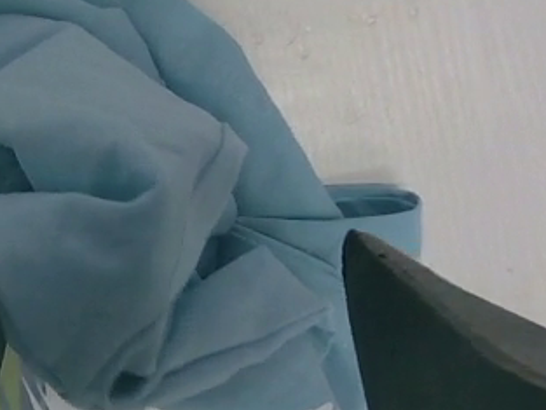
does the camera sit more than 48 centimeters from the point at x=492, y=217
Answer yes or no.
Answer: no
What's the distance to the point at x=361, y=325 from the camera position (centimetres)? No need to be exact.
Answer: 14
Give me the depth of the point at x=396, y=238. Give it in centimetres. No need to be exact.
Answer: 26
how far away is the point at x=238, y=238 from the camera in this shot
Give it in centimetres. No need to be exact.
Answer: 22
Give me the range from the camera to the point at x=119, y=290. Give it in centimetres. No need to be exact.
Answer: 14
